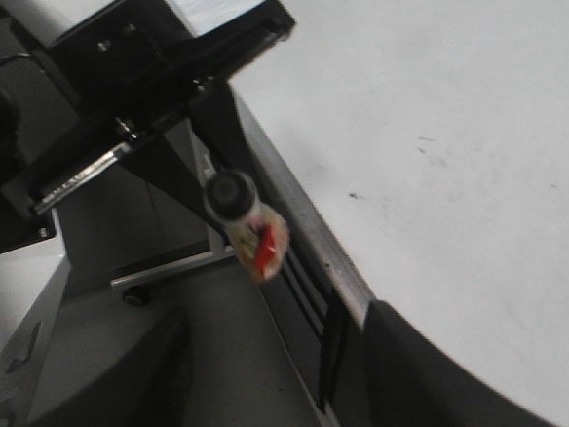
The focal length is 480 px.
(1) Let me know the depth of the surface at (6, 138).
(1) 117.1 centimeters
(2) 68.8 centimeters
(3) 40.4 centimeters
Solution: 3
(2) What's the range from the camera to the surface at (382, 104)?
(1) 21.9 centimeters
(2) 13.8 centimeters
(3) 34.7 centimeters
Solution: 3
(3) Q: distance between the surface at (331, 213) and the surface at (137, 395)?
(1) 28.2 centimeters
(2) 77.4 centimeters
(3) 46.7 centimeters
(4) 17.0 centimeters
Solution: 1
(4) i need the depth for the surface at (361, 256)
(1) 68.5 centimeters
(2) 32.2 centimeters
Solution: 2
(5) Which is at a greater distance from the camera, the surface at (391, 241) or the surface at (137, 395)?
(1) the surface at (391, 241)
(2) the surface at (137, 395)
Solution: 1
